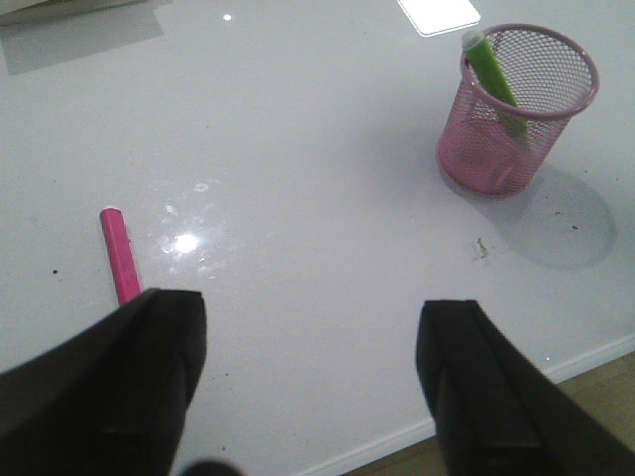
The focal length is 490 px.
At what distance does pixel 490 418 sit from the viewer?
0.249ft

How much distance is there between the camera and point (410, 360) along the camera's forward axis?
32.3cm

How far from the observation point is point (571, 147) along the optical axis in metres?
0.411

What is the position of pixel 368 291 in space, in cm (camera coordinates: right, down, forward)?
(3.6, 5.4, 34.8)

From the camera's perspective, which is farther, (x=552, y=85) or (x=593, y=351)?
(x=552, y=85)

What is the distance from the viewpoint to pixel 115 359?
86 millimetres

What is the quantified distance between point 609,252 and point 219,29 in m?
0.403

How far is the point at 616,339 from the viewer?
1.080ft

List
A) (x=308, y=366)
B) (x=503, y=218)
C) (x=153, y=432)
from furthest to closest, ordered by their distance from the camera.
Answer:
(x=503, y=218) → (x=308, y=366) → (x=153, y=432)

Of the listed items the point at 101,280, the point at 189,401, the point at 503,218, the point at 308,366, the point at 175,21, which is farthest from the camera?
the point at 175,21

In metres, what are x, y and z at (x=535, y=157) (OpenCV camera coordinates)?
(0.152, -0.041, 0.343)

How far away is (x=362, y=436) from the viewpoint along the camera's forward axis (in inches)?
11.81

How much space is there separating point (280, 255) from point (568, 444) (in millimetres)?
300

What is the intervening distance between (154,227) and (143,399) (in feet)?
1.029

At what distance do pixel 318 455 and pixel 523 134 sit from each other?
239 mm

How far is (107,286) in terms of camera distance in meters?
0.352

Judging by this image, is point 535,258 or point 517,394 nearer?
point 517,394

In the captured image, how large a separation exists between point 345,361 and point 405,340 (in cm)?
4.3

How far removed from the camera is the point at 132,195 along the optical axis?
39.1 centimetres

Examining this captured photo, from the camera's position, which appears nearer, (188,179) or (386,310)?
(386,310)

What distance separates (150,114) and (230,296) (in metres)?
0.193

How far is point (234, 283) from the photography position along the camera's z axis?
352 mm

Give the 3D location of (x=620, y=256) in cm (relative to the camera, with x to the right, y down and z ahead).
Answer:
(22.2, 3.0, 36.0)
